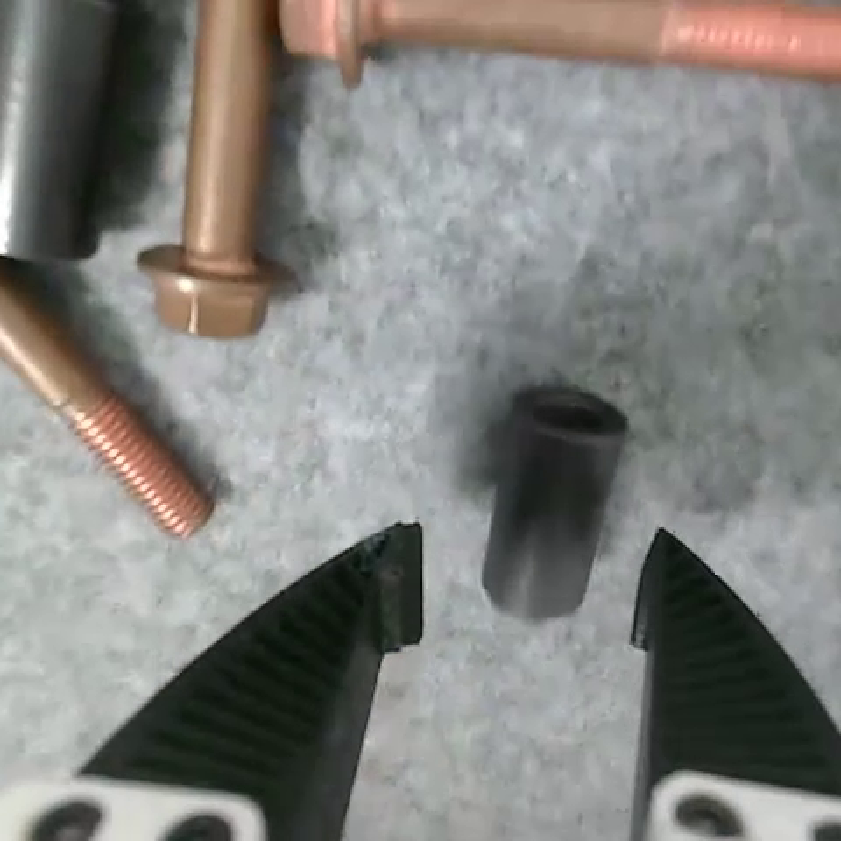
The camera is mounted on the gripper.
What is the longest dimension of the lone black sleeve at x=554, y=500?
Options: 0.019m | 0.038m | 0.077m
0.038m
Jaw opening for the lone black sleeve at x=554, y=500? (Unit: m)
0.017m.
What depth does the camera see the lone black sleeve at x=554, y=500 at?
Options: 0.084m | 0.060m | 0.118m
0.118m
